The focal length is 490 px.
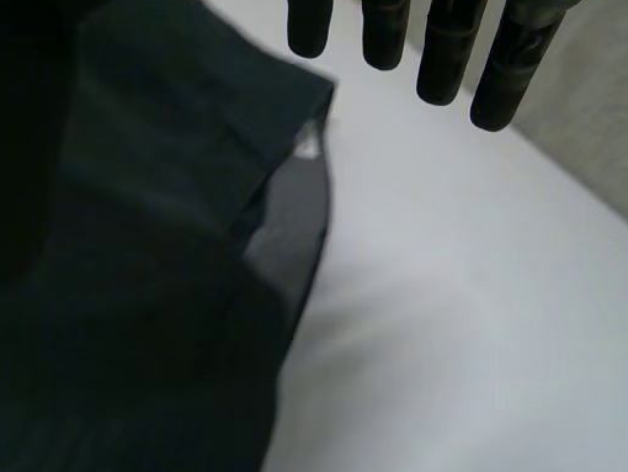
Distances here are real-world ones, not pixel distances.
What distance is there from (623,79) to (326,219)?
461 millimetres

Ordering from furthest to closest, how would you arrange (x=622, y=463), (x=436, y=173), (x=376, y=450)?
(x=436, y=173) > (x=622, y=463) > (x=376, y=450)

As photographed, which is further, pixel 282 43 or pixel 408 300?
pixel 282 43

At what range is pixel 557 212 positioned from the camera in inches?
21.02

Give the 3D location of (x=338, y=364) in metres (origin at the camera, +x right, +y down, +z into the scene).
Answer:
(0.012, 0.067, 0.255)

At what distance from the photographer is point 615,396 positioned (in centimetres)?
33.4

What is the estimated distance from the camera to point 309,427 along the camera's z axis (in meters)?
0.222

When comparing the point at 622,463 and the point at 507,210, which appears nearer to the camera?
the point at 622,463

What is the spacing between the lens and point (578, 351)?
1.160 ft

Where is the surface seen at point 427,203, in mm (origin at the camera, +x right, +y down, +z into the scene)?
(98, -28, 424)

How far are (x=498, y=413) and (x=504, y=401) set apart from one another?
1.3 cm

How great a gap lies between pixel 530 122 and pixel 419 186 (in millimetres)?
320

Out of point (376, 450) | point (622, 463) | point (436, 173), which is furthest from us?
point (436, 173)

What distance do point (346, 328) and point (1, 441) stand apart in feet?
0.563

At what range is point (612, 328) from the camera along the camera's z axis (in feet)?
1.316

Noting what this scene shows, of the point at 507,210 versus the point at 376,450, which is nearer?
the point at 376,450

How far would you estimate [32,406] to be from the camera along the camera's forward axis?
177 millimetres

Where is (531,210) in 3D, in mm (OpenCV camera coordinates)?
(223, -27, 509)

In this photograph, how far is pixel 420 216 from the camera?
0.403m

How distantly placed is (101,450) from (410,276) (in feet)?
0.729

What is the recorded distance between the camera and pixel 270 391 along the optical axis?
0.731 feet

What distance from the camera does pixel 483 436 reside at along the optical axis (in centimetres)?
25.8

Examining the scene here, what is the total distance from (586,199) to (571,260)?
7.13 inches
